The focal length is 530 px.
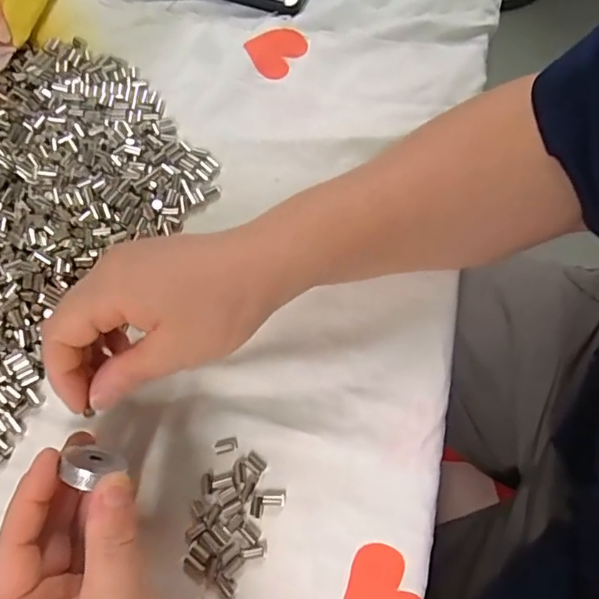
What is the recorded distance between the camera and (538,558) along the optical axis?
0.399 meters

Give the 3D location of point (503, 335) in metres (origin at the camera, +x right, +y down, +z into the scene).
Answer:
(0.175, 0.031, 0.479)

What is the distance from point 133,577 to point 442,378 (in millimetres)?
187

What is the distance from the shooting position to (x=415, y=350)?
30.9 centimetres

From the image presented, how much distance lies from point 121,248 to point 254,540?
15.9cm

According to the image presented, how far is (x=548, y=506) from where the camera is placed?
403 millimetres

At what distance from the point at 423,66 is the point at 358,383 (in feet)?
0.764

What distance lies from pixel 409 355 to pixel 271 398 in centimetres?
8.2

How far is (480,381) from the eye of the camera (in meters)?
0.484

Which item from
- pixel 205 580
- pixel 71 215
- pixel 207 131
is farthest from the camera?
pixel 207 131

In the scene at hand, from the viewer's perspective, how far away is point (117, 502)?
0.211 m

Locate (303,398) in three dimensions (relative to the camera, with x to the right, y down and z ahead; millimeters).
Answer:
(2, 55, 295)

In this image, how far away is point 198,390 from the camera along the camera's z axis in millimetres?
294

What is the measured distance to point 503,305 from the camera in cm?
47.9

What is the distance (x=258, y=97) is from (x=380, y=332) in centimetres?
19.0

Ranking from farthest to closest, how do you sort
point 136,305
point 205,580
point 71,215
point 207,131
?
point 207,131 → point 71,215 → point 205,580 → point 136,305

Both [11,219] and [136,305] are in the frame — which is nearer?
[136,305]

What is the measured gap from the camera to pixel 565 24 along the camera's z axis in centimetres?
153.5

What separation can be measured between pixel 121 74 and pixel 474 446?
0.434 metres

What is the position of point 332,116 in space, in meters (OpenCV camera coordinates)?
(0.021, -0.122, 0.363)

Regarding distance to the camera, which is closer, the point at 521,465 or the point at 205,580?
the point at 205,580

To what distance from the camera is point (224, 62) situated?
1.271 ft

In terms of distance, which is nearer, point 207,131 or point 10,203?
point 10,203
